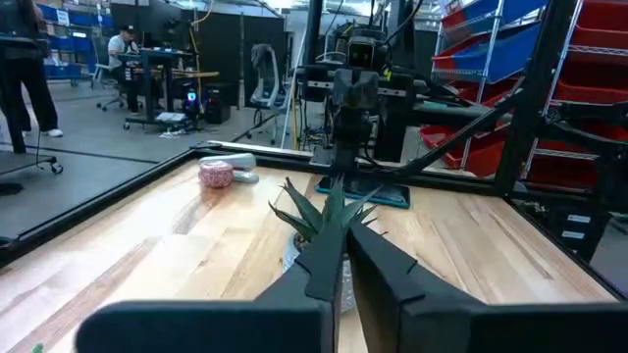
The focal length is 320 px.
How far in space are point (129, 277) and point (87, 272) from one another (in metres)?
0.047

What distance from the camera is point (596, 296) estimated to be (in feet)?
1.294

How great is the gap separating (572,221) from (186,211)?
848 millimetres

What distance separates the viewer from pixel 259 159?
2.468 feet

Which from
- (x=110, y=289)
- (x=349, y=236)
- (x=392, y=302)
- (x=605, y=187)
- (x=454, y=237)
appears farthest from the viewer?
(x=605, y=187)

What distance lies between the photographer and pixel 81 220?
0.447 metres

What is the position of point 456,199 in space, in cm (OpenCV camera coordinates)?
(29.6, 4.3, 67.0)

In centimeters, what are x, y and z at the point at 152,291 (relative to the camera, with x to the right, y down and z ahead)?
(-17.5, 12.0, 33.6)

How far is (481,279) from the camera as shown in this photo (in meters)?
0.413

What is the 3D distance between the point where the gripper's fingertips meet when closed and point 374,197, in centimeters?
52.8

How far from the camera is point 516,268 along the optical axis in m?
0.444

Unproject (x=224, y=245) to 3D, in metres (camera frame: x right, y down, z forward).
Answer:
(-0.125, 0.090, 0.429)

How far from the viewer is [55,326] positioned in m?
0.284

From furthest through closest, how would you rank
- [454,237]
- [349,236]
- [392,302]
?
[454,237], [349,236], [392,302]

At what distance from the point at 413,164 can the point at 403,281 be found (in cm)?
67.8

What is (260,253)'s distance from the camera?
0.420 metres

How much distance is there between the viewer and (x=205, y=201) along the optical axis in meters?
0.548

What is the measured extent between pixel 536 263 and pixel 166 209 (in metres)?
0.568

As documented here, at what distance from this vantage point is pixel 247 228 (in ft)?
1.564

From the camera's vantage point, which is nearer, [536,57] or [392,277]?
[392,277]

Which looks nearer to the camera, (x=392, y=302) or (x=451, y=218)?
(x=392, y=302)

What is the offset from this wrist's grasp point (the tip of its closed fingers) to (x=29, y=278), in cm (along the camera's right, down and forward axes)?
(-31.7, 8.7, 22.6)

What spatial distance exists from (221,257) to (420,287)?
0.379 m

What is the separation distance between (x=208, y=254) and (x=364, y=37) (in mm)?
448

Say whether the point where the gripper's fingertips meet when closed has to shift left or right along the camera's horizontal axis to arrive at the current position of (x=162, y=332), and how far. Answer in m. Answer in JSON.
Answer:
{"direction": "left", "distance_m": 0.028}

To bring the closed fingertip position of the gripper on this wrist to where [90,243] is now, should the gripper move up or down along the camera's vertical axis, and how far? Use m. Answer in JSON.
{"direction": "down", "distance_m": 0.063}
